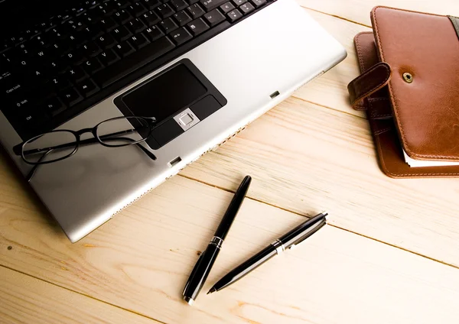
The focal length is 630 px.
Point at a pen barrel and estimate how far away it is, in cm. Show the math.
Location: (232, 208)
Opposite edges: (219, 237), (249, 176)
Size in pixels = √((249 - 219)² + (237 - 176)²) = 68 px
Real size ≈ 6.6 cm
Distance = focal length × real size / size in pixels = 630 × 6.6 / 68 = 61.1 cm
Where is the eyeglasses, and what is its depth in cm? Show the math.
Location: (73, 140)
Opposite edges: (18, 154), (153, 125)
Size in pixels = √((153 - 18)² + (154 - 125)²) = 138 px
Real size ≈ 12.9 cm
Distance = focal length × real size / size in pixels = 630 × 12.9 / 138 = 58.9 cm
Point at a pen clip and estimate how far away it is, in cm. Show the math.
Location: (309, 233)
Opposite edges: (289, 248), (326, 220)
Size in pixels = √((326 - 289)² + (248 - 220)²) = 46 px
Real size ≈ 4.5 cm
Distance = focal length × real size / size in pixels = 630 × 4.5 / 46 = 61.6 cm
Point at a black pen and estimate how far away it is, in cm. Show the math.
Location: (213, 246)
Opposite edges: (186, 301), (249, 176)
Size in pixels = √((249 - 186)² + (301 - 176)²) = 140 px
Real size ≈ 13.0 cm
Distance = focal length × real size / size in pixels = 630 × 13.0 / 140 = 58.5 cm
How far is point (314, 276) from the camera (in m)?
0.60
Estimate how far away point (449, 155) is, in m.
0.62
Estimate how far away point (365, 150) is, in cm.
65.5
